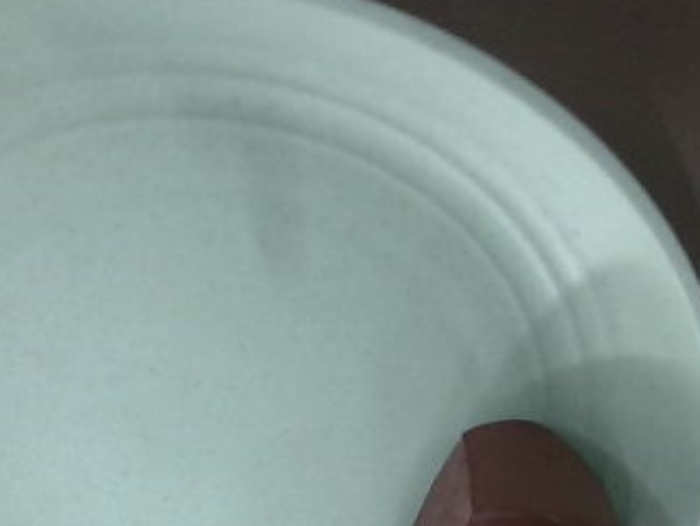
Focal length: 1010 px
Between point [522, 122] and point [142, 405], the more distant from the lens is point [142, 405].
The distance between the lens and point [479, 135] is 164 mm.
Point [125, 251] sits 183 mm from the camera.
